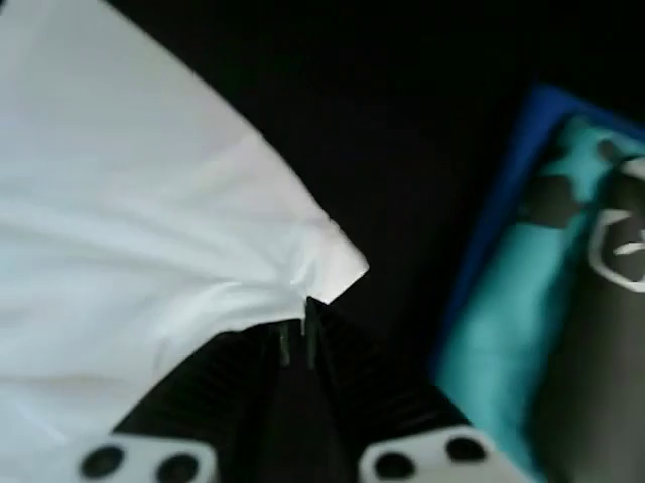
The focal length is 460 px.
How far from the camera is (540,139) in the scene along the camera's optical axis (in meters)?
0.18

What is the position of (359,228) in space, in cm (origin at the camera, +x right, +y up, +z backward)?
(1.8, 0.3, -19.9)

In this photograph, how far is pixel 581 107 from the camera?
18.0 centimetres

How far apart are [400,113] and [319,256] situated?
68 mm

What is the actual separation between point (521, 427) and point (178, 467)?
14.0 centimetres

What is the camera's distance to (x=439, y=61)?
187 millimetres

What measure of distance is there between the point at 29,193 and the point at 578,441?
0.22 meters

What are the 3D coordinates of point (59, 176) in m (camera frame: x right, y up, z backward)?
(-0.099, 0.022, -0.176)

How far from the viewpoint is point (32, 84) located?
0.591ft

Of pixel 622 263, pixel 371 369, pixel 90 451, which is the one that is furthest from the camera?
pixel 622 263

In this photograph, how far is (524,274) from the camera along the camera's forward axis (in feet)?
0.56

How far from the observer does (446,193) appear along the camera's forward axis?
0.20 metres

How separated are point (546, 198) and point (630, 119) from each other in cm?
6.1

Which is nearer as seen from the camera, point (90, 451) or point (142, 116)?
point (90, 451)

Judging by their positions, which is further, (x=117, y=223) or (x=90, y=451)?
(x=117, y=223)

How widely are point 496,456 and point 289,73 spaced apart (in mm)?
156

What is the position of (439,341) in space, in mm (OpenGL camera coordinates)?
(50, -44, -189)

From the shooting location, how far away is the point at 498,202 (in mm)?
186

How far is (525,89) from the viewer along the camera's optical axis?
0.19 metres

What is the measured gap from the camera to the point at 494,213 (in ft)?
0.61

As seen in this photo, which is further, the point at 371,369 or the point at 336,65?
the point at 336,65

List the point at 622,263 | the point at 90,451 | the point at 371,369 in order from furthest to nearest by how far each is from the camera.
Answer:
1. the point at 622,263
2. the point at 371,369
3. the point at 90,451

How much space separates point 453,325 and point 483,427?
0.124ft
